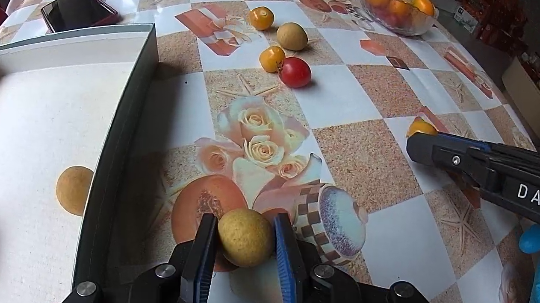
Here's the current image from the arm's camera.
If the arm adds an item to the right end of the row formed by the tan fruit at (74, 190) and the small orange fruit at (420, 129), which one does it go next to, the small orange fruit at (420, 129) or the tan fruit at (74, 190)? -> the small orange fruit
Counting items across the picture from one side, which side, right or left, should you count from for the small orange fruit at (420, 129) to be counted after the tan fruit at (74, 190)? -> left
